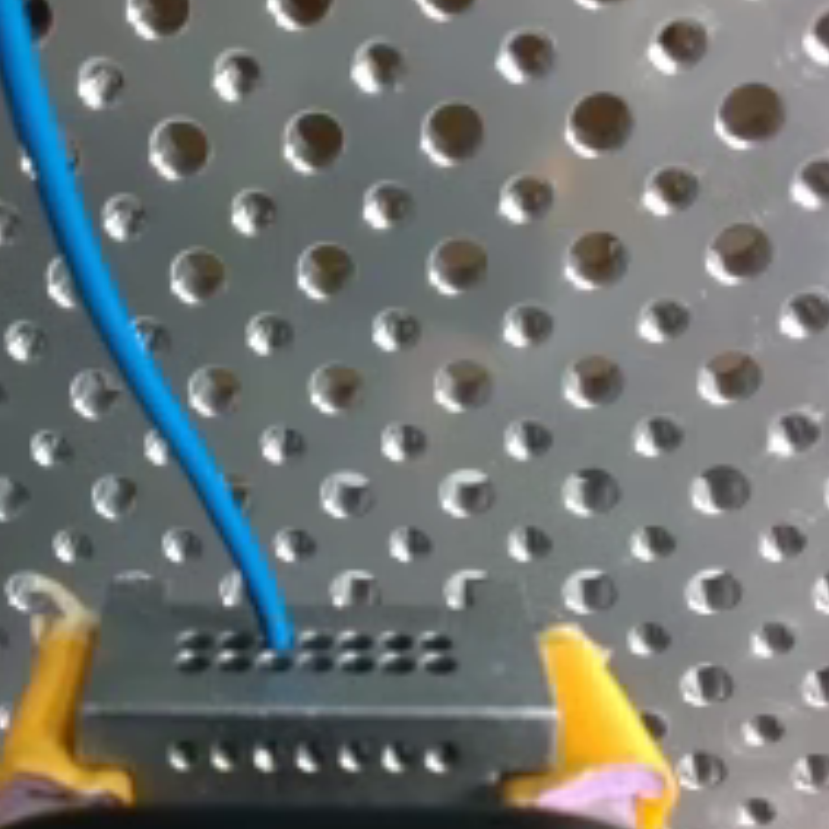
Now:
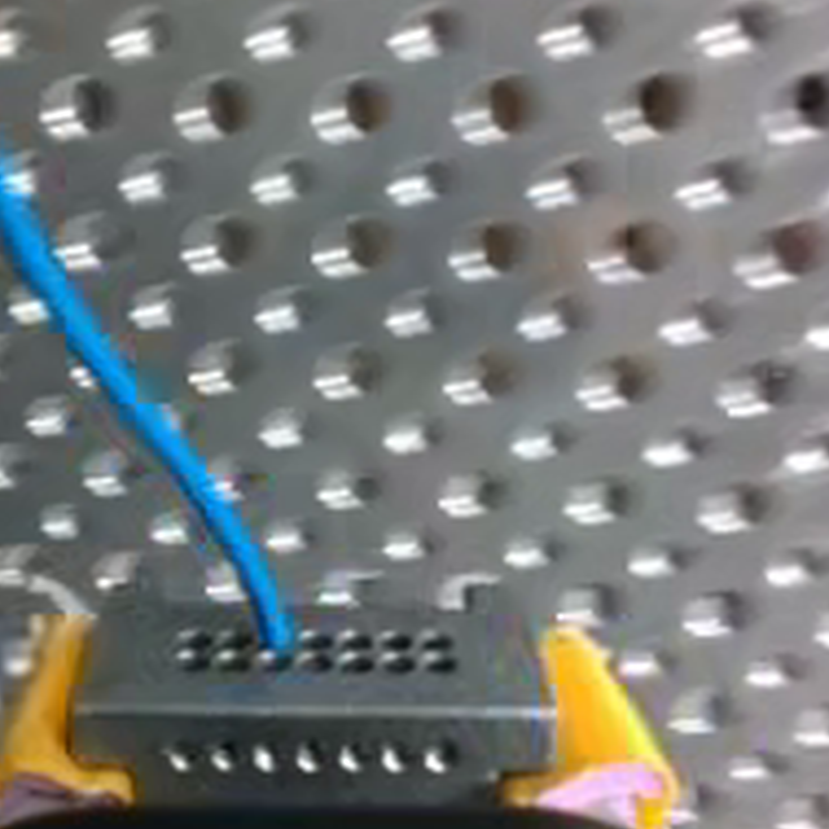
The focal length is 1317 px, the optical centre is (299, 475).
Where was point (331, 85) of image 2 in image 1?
out of view
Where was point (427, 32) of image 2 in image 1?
out of view
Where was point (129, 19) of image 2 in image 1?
out of view
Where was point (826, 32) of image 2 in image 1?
out of view
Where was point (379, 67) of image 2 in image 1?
out of view
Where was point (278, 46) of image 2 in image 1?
out of view
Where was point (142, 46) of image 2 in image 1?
out of view
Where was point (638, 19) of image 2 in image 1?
out of view
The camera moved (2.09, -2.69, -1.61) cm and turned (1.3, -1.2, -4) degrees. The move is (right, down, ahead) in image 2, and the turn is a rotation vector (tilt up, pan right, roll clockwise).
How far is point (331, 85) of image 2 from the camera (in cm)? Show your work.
In image 1: out of view, so can't triangulate
Depth ≈ 18.0 cm
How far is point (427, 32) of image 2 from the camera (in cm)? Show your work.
In image 1: out of view, so can't triangulate
Depth ≈ 17.4 cm
